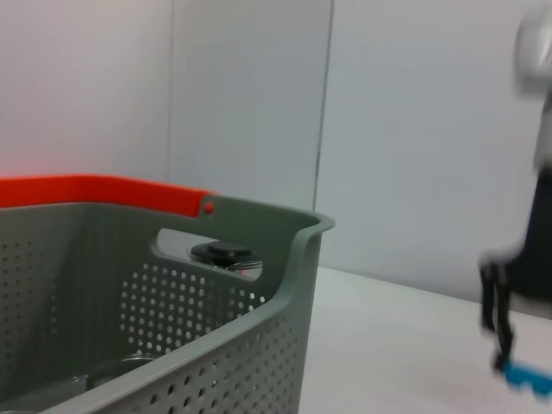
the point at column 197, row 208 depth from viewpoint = 17.0 in
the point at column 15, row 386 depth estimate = 17.0 in
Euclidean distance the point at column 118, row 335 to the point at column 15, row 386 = 3.5 in
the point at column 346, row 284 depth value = 32.7 in
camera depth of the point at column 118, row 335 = 18.6 in
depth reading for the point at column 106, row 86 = 19.1 in
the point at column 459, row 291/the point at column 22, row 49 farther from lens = the point at column 459, row 291
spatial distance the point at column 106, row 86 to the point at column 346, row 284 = 19.5 in
